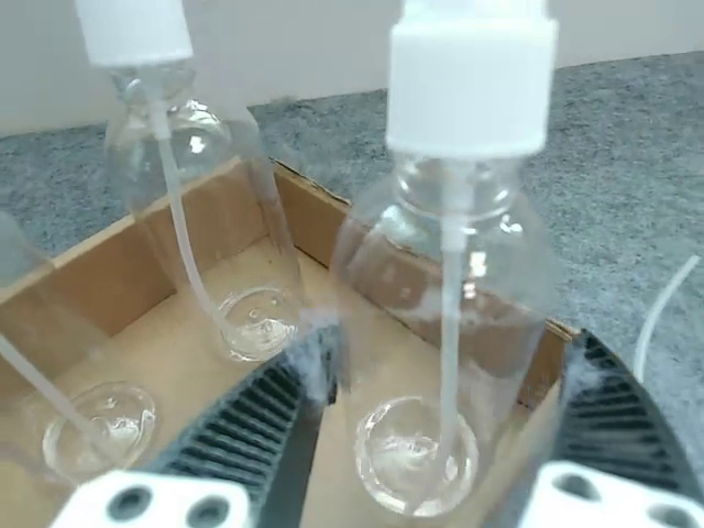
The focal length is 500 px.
How far away does the spot at x=345, y=191 sit from the point where this was shot (centimetres)?
Answer:
26.1
is the camera less than 35 centimetres away from the cardboard box seen at x=111, y=276
Answer yes or no.
Answer:
yes
What is the distance between the camera and the spot at x=314, y=381 (centimetres)?
Answer:
10.9
Which is further into the scene, the spot at x=256, y=440 or the spot at x=607, y=76?
Answer:
spot at x=607, y=76
Relative to the camera, is the spot at x=352, y=50 nearer than the spot at x=270, y=488? Answer yes or no.
Answer:
no
